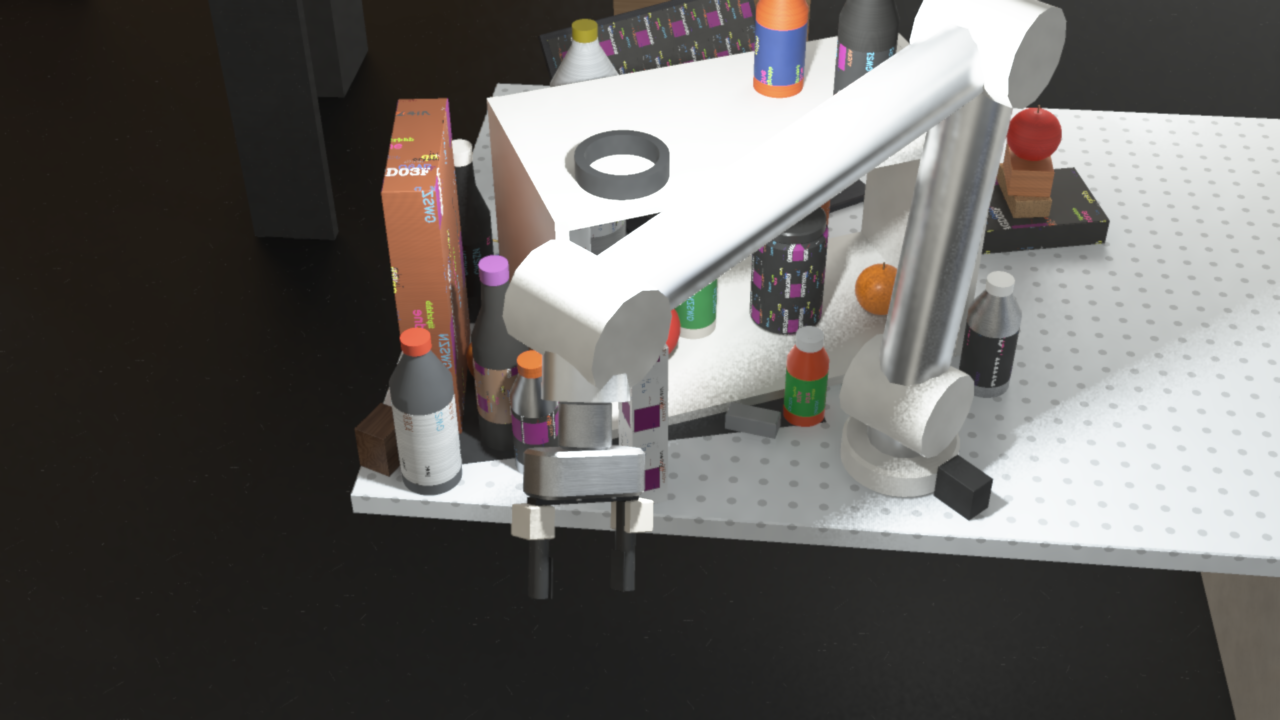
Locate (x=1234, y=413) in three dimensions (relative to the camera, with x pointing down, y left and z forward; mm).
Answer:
(60, -669, 1740)

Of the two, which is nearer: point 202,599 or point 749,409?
point 749,409

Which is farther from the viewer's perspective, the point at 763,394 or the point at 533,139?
the point at 763,394

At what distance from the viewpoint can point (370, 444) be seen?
5.417 ft

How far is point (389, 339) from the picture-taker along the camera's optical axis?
3142 millimetres

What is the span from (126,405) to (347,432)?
44.7 cm

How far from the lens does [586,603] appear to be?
2588 mm

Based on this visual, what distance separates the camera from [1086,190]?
2032 millimetres

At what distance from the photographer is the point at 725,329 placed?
6.048 ft

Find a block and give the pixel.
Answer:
(963, 487)

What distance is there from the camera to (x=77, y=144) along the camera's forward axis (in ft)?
12.268

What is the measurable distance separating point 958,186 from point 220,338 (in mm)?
2051

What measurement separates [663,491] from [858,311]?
0.393 meters

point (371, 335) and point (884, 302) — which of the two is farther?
point (371, 335)

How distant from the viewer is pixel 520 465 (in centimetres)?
166.4

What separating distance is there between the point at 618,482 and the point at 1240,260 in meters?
1.063

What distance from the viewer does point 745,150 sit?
1610mm

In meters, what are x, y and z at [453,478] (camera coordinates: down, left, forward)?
(0.126, 0.198, 1.647)
